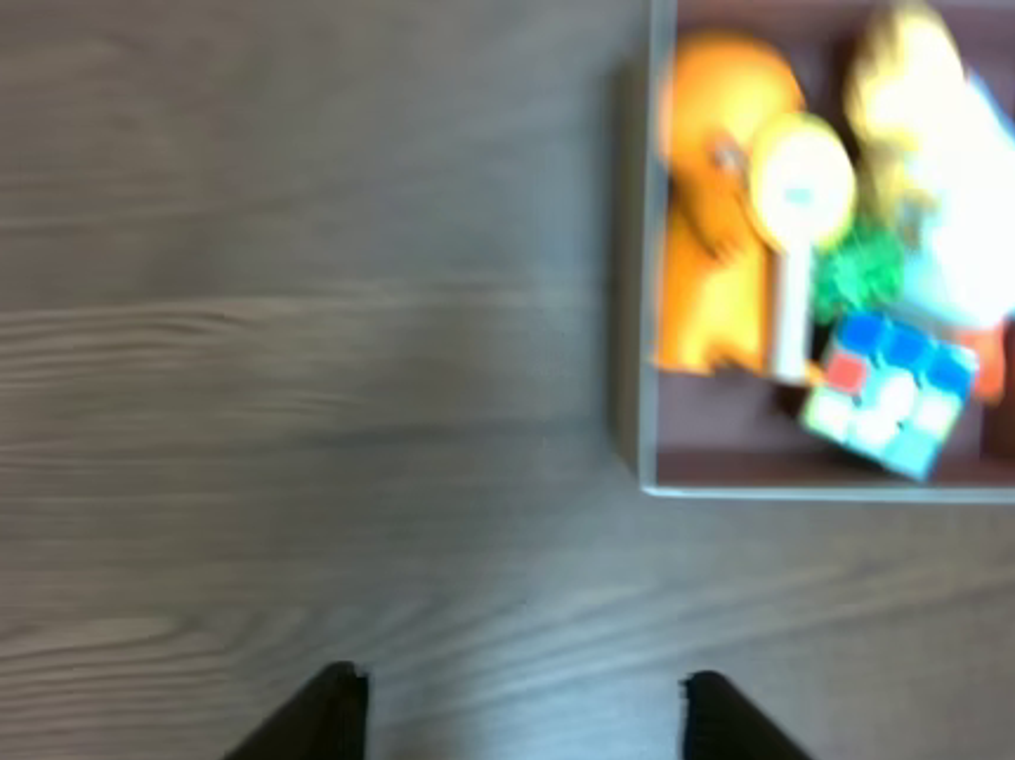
The span of the pastel puzzle cube at (886,404) from edge to edge is fifty-eight millimetres.
The pastel puzzle cube at (886,404) lies at roughly three hundred twenty-two millimetres from the camera.
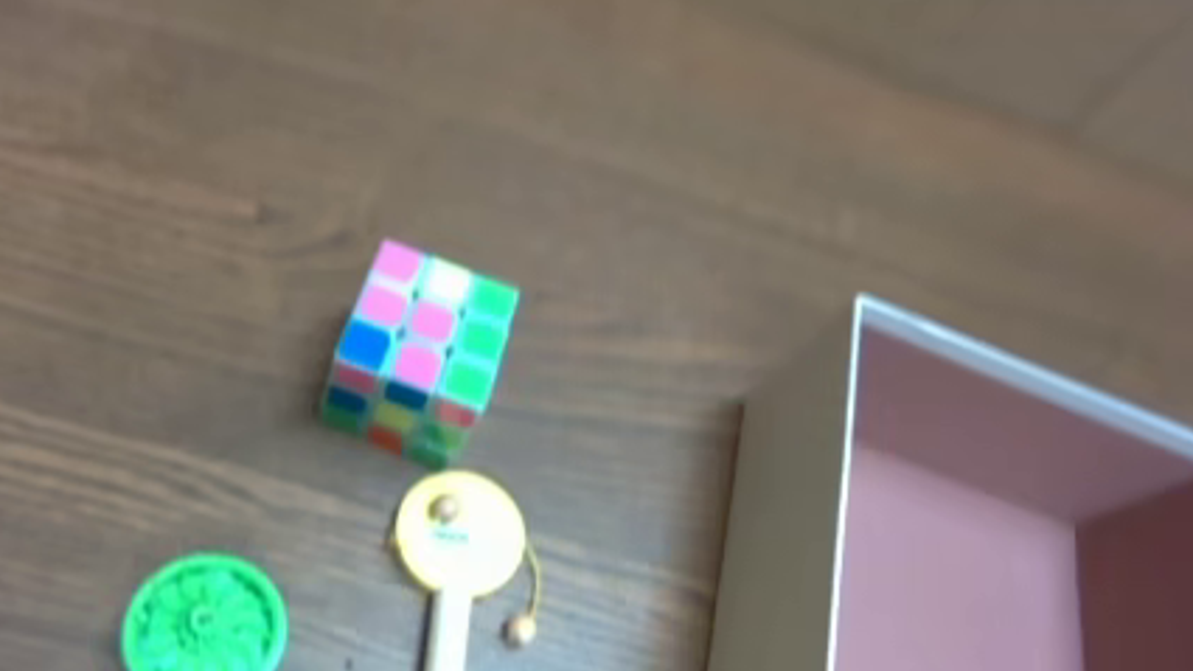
The green ribbed toy at (209,610) lies at roughly two hundred ninety-nine millimetres from the camera.
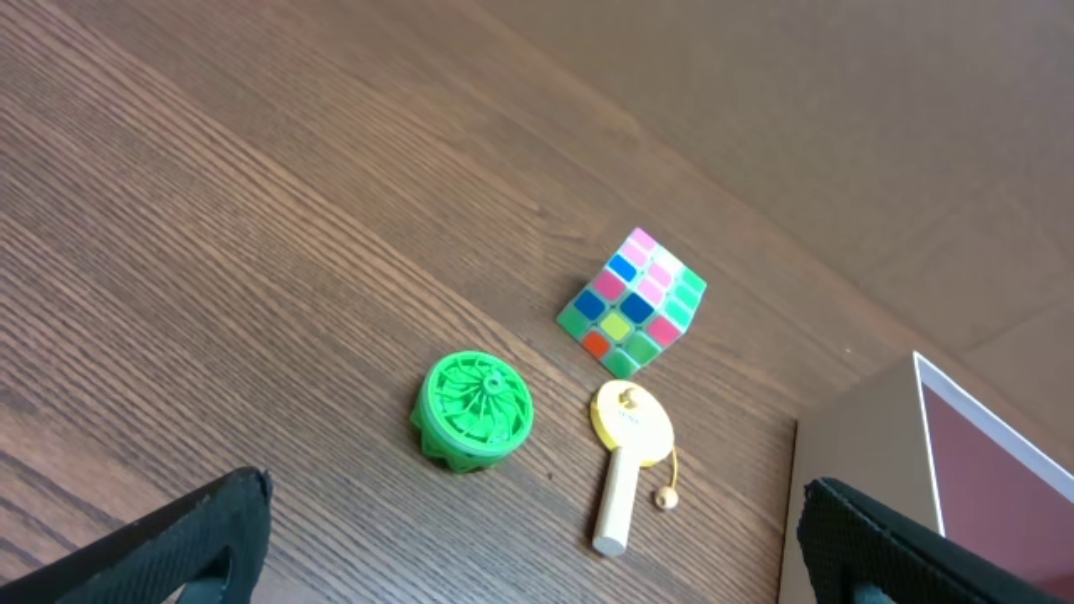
The green ribbed toy at (472,416) lies at roughly two hundred thirty-four millimetres from the camera.
